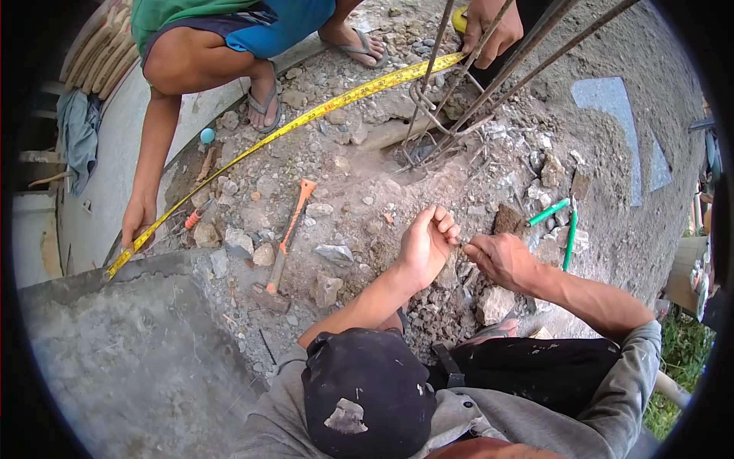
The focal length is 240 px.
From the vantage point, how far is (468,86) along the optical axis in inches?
24.22

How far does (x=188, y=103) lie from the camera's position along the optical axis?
0.650m

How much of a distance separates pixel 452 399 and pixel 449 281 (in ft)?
1.154

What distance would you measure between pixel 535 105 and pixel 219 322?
1.220m

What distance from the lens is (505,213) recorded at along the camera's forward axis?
51.3 cm

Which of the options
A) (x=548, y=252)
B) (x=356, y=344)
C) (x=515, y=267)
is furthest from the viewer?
(x=548, y=252)

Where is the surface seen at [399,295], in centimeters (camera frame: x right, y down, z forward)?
(4.1, 9.5, 34.0)

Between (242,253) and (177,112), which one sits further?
(242,253)

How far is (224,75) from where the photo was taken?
0.332 metres

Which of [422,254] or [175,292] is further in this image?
[175,292]

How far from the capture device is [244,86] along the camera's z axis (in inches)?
24.41

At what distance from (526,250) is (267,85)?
75.9 centimetres

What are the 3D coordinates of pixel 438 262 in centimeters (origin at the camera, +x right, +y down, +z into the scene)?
(10.3, 4.7, 35.6)

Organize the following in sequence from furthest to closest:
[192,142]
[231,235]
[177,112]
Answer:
[192,142]
[231,235]
[177,112]

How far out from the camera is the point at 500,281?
12.28 inches

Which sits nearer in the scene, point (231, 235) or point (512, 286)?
point (512, 286)

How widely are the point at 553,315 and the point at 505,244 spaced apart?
0.517m

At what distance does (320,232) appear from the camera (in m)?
0.607

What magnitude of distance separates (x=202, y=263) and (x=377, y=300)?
69.5cm

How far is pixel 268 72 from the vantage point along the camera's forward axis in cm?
52.3

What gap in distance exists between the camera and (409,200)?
0.568 m

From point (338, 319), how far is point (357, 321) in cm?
3.2

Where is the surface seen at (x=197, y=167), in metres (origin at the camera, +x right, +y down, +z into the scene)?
(-0.668, -0.248, 0.692)
